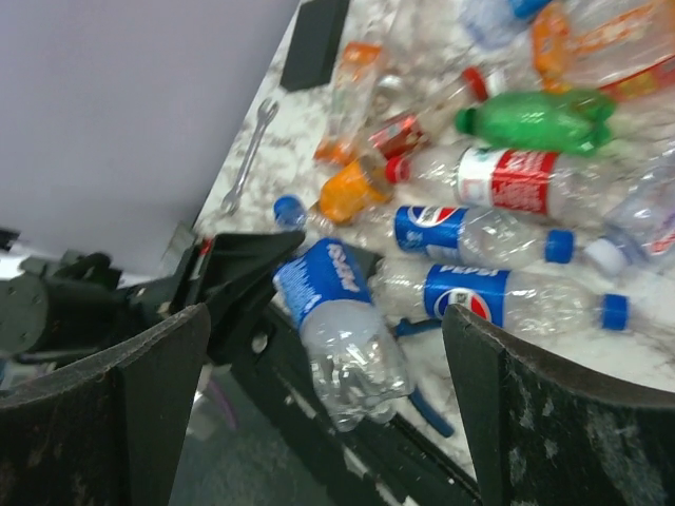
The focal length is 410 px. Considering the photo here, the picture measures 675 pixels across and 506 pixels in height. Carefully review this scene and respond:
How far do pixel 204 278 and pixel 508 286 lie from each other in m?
0.262

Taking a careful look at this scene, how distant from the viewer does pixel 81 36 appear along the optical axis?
0.623 metres

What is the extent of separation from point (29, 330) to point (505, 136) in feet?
1.429

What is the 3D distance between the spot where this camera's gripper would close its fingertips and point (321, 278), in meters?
0.139

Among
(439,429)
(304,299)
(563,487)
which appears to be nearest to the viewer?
(563,487)

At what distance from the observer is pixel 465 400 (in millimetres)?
120

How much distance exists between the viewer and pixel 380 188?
0.502 metres

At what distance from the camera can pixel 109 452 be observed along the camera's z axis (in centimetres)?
8.4

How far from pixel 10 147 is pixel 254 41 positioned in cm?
45.4

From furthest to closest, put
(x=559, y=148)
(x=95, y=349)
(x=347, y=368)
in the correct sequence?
(x=559, y=148) → (x=95, y=349) → (x=347, y=368)

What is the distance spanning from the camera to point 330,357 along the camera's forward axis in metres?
0.248

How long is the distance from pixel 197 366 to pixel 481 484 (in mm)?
92

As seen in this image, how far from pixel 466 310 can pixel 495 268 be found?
11.21 inches

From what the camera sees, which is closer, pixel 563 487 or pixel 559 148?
pixel 563 487

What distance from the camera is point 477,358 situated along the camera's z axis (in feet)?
0.352

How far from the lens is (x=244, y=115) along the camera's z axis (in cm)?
84.5

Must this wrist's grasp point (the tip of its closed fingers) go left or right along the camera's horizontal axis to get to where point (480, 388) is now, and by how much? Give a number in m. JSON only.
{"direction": "right", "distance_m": 0.042}

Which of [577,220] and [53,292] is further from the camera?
[577,220]

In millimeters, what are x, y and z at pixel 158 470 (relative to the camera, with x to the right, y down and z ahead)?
(-47, 56, 106)

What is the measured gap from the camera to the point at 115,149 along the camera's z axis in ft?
2.356

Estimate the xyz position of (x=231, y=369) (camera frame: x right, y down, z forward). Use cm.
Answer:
(-17.3, 18.0, 65.3)

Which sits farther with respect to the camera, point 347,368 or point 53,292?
point 53,292

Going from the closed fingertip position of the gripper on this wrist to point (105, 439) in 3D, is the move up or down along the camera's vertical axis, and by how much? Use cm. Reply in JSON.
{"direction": "down", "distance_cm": 1.8}

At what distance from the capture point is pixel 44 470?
0.067m

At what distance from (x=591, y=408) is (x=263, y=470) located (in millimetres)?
593

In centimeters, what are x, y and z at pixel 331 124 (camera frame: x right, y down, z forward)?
(-1.3, -18.9, 59.4)

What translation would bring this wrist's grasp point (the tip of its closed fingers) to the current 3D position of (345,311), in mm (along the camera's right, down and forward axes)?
(9, 16, 115)
